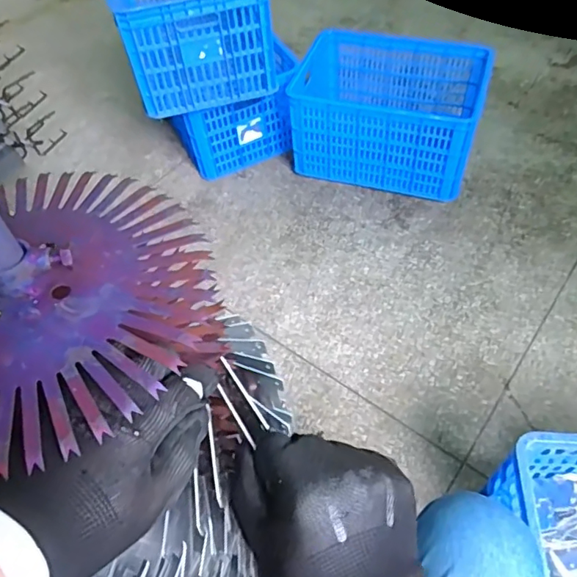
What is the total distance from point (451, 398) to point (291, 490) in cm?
79.9

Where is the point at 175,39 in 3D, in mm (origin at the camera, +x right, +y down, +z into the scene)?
(-223, -489, 1009)

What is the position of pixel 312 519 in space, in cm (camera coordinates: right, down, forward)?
(1.3, 12.7, 28.4)

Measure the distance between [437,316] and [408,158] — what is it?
375mm

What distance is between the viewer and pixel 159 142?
1.454 m

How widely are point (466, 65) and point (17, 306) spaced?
46.76 inches

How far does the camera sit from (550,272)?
112.4cm

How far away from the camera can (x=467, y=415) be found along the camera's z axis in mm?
992

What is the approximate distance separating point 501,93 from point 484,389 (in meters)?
0.845

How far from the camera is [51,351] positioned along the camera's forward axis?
1.011ft

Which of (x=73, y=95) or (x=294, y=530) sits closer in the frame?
(x=294, y=530)

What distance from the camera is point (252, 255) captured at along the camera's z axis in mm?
1240

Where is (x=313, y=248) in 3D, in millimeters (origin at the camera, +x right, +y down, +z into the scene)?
(59, -97, 1242)

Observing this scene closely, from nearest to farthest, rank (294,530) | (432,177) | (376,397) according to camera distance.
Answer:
(294,530) < (376,397) < (432,177)

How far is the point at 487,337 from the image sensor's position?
1076 mm

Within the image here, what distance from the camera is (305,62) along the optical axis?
1214mm

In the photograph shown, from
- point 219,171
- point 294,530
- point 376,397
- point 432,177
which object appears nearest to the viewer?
point 294,530

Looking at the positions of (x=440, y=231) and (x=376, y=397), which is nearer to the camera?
(x=376, y=397)

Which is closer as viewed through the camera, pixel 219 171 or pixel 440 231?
pixel 440 231

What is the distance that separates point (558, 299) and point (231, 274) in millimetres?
720

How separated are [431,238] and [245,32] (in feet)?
1.999

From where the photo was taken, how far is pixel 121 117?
4.853 feet

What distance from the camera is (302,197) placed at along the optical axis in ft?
4.344
